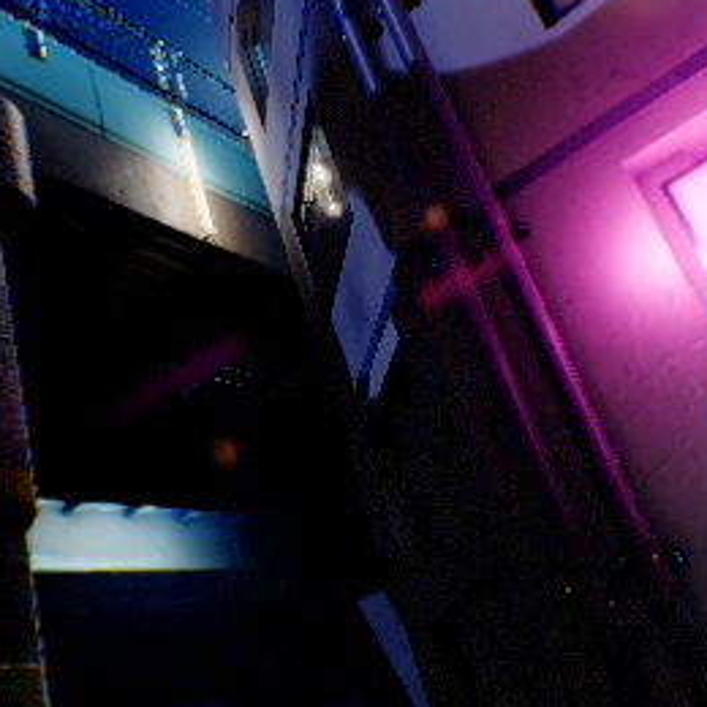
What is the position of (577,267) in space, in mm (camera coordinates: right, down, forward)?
(1606, -633, 6228)

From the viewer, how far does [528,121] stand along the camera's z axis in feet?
21.9

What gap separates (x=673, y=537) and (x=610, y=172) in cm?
255

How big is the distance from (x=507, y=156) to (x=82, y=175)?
20.0 feet

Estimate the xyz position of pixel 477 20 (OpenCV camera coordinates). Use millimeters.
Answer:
(1031, -2799, 7152)

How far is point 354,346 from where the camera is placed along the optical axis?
915 cm

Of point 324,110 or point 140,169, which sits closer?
point 324,110

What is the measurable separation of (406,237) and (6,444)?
3623 millimetres

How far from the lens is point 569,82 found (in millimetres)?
6545

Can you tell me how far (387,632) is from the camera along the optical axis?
3791 centimetres

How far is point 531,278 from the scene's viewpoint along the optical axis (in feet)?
21.1

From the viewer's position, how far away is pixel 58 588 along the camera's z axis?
1992 centimetres

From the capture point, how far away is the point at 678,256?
6111 millimetres

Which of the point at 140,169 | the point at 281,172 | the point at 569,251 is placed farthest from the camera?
the point at 140,169

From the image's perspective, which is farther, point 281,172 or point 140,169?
point 140,169

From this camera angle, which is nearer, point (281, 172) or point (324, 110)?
point (324, 110)

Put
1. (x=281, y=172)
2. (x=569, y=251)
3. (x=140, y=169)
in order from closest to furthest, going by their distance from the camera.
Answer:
(x=569, y=251) → (x=281, y=172) → (x=140, y=169)

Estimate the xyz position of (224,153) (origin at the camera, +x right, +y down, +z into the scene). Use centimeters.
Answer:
(-210, -329, 1399)

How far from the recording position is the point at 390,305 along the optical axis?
25.3 feet

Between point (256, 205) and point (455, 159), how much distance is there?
26.0 feet

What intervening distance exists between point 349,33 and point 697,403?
13.9 feet

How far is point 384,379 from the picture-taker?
8.39m

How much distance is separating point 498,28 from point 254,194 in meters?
7.66
